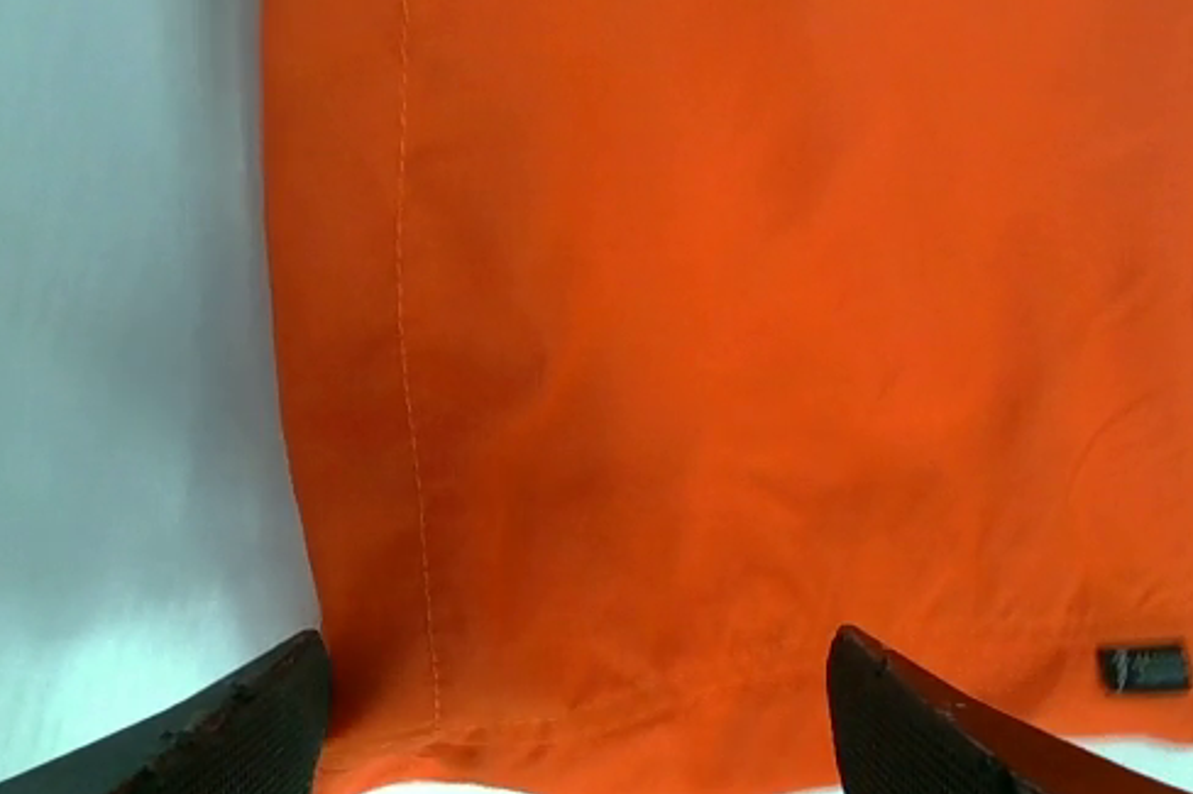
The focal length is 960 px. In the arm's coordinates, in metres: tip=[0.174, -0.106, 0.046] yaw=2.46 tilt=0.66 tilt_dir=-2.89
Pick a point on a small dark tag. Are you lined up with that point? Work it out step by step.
Small dark tag: pixel (1140, 665)
Where the gripper would land if lowered vertically: (490, 556)
Offset right in the picture ~ 0.179 m
Offset up in the picture ~ -0.062 m
Picture right, in the arm's axes = (cos(yaw), sin(yaw)) = (cos(2.46), sin(2.46)) = (-0.777, 0.630)
Picture up, in the arm's axes = (-sin(yaw), cos(yaw)) = (-0.630, -0.777)
Move = offset right * picture right + offset up * picture up = 0.179 * (-0.777, 0.630) + (-0.062) * (-0.630, -0.777) = (-0.100, 0.161) m
New position = tip + move = (0.174, -0.106) + (-0.100, 0.161) = (0.074, 0.055) m
Length of the move = sqrt((-0.100)**2 + 0.161**2) = 0.190 m
Lined up (within 0.02 m)? 0.190 >= 0.02, so no
